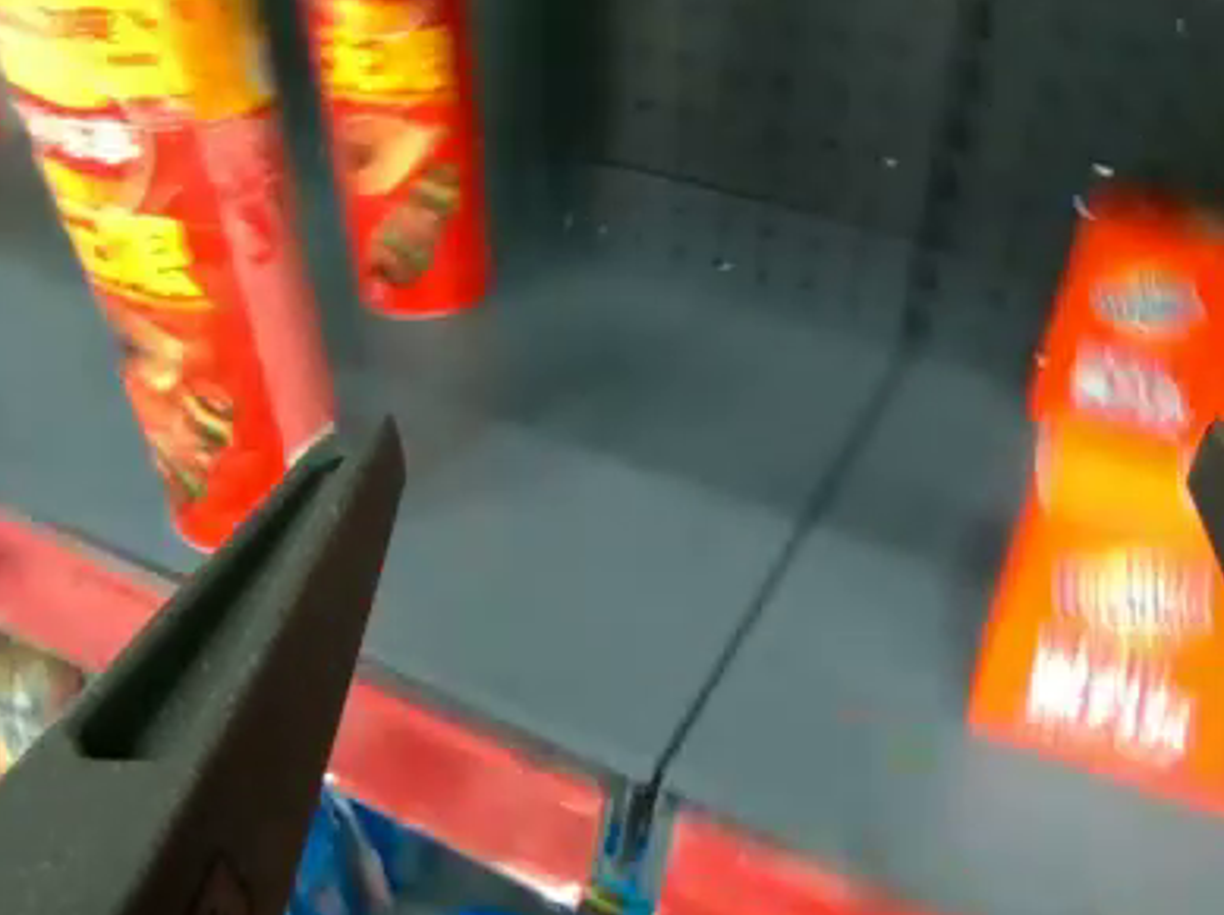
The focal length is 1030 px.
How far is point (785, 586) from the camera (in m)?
0.400
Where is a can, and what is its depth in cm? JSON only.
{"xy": [416, 259], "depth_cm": 51.8}
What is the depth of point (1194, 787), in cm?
32.8
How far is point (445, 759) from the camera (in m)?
0.342
